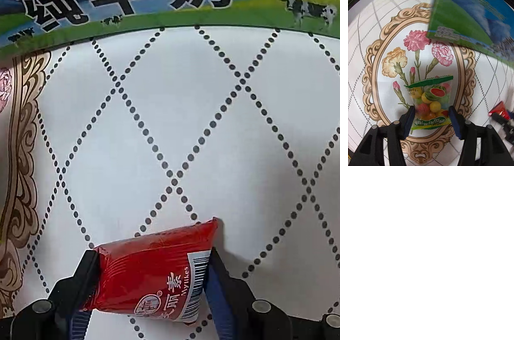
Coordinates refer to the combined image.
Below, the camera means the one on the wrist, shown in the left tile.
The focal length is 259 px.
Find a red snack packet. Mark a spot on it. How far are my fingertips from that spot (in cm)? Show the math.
Where the fingertips would meet: pixel (152, 262), depth ≈ 12.9 cm
Red snack packet: pixel (155, 274), depth ≈ 10.1 cm
Forward = object depth − fingertip depth = 10.1 − 12.9 = -2.8 cm
Right of the fingertips ≈ 0.1 cm
Down from the fingertips ≈ -0.3 cm
Distance = √(forward² + right² + down²) = √((-2.8)² + 0.1² + (-0.3)²) = 2.8 cm
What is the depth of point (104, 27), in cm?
15.4
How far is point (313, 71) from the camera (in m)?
0.122
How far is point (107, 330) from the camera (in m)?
0.152
